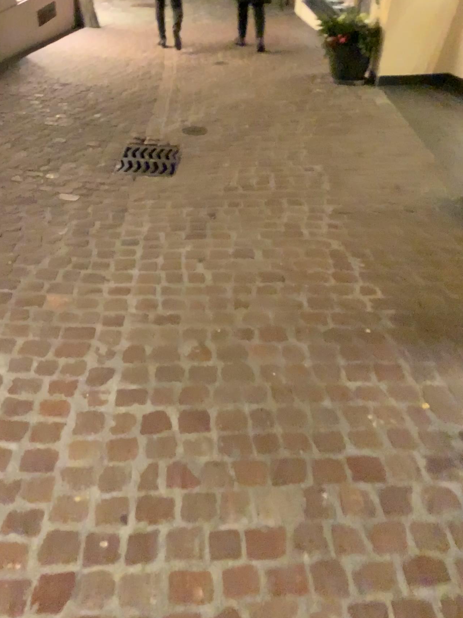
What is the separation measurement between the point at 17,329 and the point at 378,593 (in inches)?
59.4

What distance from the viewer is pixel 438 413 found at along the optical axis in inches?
70.7

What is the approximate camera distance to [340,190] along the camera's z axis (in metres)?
3.39

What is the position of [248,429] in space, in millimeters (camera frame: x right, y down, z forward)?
(50, 365, 1719)

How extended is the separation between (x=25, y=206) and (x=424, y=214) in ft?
7.07

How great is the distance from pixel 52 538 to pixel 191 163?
2.83 metres

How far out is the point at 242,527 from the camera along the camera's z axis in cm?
143

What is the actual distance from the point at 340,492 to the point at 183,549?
0.44m

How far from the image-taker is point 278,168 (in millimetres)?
3695

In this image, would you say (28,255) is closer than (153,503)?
No

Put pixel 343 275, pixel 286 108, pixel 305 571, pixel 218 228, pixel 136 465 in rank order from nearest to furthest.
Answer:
pixel 305 571, pixel 136 465, pixel 343 275, pixel 218 228, pixel 286 108

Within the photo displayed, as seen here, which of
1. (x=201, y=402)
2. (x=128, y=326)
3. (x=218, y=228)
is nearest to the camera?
(x=201, y=402)

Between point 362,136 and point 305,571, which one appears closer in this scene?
point 305,571

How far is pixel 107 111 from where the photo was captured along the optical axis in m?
4.72

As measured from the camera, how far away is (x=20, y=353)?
1.99 m

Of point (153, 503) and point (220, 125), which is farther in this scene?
point (220, 125)

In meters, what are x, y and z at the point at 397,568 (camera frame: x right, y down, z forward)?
(0.39, 0.61, 1.34)

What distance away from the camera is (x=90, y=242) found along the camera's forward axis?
2742 millimetres

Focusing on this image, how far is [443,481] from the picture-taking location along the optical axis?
5.12 feet

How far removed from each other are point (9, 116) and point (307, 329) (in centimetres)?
338

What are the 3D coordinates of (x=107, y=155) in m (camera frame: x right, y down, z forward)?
(-0.84, -1.04, 3.83)

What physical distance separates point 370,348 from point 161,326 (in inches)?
30.9

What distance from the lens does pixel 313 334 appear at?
2.15 metres
